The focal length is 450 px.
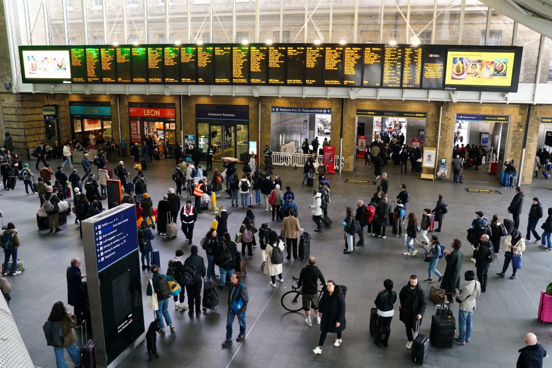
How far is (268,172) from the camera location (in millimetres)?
17375

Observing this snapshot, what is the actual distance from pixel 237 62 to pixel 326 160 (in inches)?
267

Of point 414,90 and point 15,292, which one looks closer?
point 15,292

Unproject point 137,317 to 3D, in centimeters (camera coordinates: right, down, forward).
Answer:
(-255, 244, 827)

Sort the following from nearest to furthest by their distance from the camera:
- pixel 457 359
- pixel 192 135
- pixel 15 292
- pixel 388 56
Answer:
1. pixel 457 359
2. pixel 15 292
3. pixel 388 56
4. pixel 192 135

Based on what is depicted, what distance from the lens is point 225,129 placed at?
26.2 m

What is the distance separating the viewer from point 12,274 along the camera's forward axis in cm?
1120

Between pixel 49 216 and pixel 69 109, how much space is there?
1738 cm

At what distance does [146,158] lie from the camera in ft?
81.5

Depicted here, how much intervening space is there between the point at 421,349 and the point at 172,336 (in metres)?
4.54

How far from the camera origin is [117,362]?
25.5 ft

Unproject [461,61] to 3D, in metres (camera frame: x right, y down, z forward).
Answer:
(8.12, -5.36, 19.73)

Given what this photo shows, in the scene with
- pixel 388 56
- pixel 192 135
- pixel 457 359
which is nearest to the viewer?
pixel 457 359

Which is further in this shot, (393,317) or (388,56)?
(388,56)

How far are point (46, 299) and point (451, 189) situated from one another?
17168mm

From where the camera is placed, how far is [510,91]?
1970 centimetres

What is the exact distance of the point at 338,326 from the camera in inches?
315

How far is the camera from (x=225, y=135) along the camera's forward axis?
2627 cm

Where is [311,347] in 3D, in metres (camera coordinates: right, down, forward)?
(0.66, 3.00, 8.28)

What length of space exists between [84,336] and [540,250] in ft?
40.8

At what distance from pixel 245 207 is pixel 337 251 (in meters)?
5.25

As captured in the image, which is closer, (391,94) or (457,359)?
(457,359)

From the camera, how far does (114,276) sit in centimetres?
761
